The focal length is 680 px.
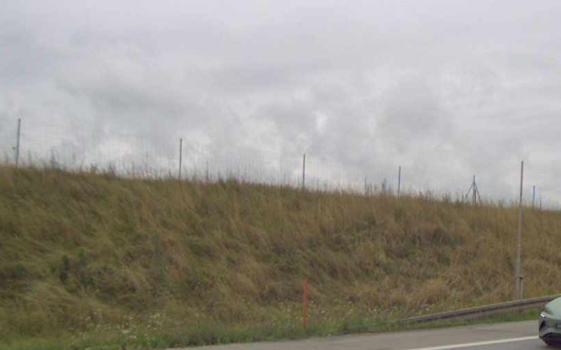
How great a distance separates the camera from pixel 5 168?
758 inches

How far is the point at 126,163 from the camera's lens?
22.0 m

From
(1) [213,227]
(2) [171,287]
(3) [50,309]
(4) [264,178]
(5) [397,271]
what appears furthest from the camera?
(4) [264,178]

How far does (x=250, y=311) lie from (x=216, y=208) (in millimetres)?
7076

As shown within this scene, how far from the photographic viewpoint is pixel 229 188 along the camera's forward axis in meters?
23.4

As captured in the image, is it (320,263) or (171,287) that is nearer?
(171,287)

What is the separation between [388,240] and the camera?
24461 mm

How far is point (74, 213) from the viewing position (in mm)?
18984

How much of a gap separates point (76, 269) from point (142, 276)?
61.7 inches

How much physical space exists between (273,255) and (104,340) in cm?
839

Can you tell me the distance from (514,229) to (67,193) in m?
19.6

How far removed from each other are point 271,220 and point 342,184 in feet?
16.9

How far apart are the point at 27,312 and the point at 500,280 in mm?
17317

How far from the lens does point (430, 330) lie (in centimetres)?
1575

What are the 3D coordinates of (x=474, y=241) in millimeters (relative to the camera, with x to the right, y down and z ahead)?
(7891, 2575, 27153)

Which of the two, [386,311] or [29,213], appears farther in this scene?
[386,311]

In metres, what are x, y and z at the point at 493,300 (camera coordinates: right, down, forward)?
(6.62, 3.69, 20.52)

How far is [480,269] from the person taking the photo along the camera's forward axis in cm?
2518

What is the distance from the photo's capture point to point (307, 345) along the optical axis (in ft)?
42.0

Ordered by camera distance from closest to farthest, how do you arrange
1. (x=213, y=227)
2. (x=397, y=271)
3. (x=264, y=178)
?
(x=213, y=227), (x=397, y=271), (x=264, y=178)

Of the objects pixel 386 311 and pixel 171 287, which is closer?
pixel 171 287

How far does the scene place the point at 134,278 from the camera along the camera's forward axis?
1709 cm

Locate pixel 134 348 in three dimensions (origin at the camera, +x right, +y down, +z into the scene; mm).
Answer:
(-2708, 3110, 12669)
